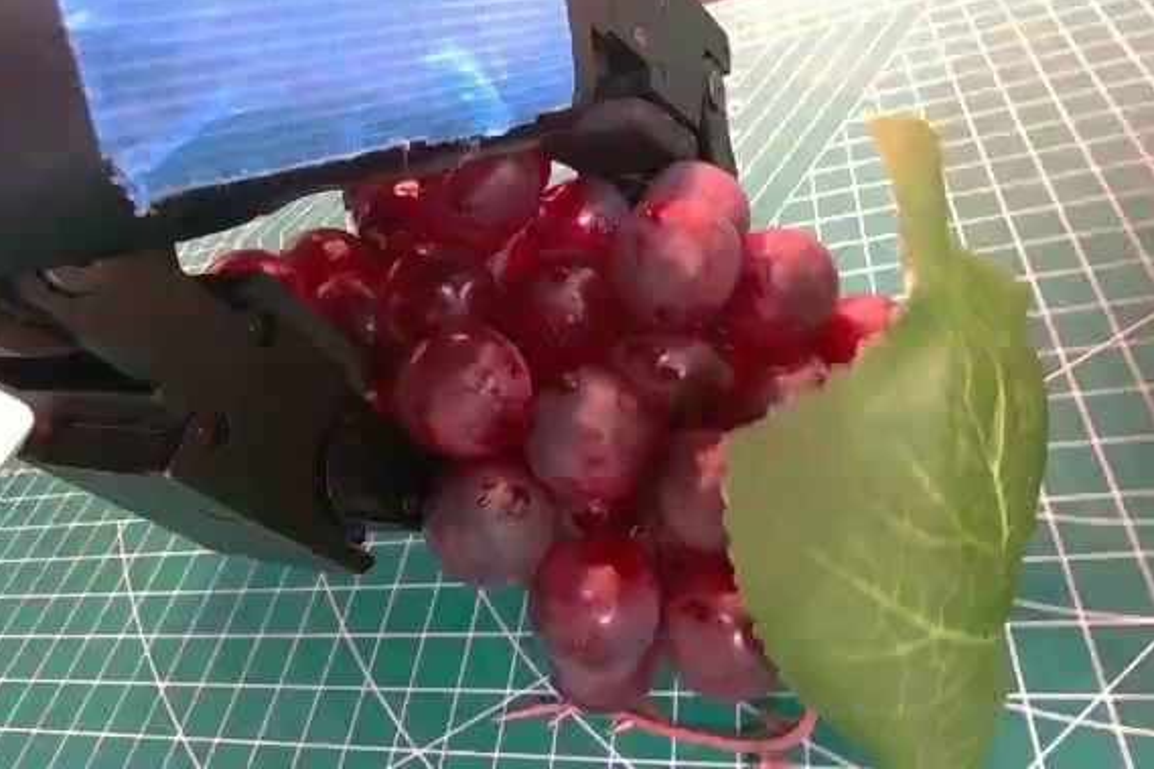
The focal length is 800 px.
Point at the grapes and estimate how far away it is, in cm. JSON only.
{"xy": [593, 406], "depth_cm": 10.9}
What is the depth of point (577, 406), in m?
0.109
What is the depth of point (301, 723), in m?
0.145
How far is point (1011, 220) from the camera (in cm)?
17.5
